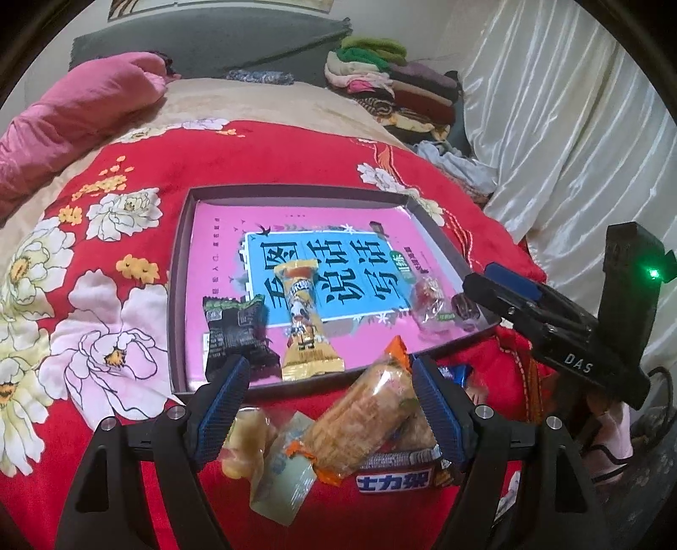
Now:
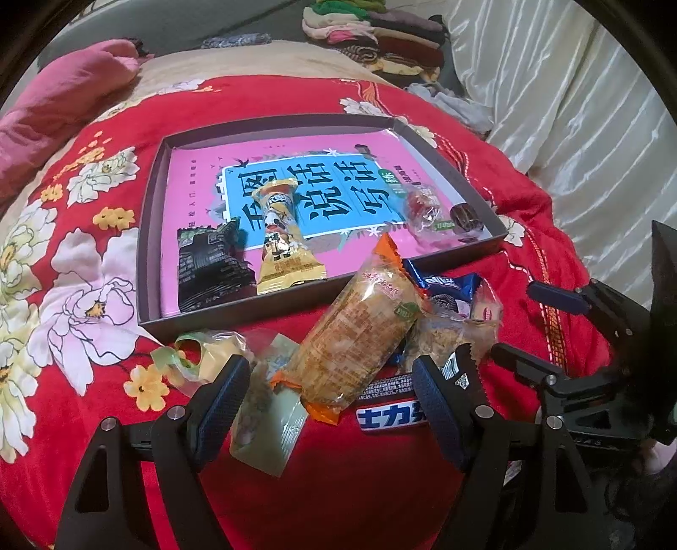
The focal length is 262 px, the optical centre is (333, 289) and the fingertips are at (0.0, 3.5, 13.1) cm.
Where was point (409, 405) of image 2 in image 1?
[401, 476]
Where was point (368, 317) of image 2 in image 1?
[377, 408]
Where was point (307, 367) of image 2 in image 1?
[323, 444]
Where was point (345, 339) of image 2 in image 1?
[356, 423]
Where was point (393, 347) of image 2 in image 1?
[393, 430]
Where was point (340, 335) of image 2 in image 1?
[353, 420]
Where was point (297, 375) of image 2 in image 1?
[313, 448]
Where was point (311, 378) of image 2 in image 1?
[325, 452]
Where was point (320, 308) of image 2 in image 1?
[335, 393]
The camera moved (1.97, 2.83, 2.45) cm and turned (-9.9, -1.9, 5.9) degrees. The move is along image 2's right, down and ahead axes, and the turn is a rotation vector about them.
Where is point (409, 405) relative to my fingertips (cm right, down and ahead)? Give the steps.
In image 1: (401, 476)
Lens distortion: too large to triangulate
Depth by eye ≈ 12.2 cm
Right of the camera ≈ 3.9 cm
Down from the camera ≈ 6.0 cm
From the fingertips = (right, down, depth) - fingertips = (3.9, 6.0, 12.2) - (0.0, 3.5, 13.1) = (3.9, 2.5, -0.9) cm
If I closed now, would that point be between the fingertips? no
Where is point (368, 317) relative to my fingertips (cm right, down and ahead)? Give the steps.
In image 1: (377, 408)
Lens distortion: too large to triangulate
Depth by eye ≈ 12.8 cm
Right of the camera = (x - centre x) * depth / focal length = (368 - 333) * 12.8 / 262 = 1.7 cm
Down from the camera = (y - centre y) * depth / focal length = (317 - 289) * 12.8 / 262 = 1.4 cm
From the fingertips = (right, down, depth) - fingertips = (1.7, 1.4, 12.8) - (0.0, 3.5, 13.1) = (1.7, -2.1, -0.3) cm
If I closed now, would that point be between the fingertips? no
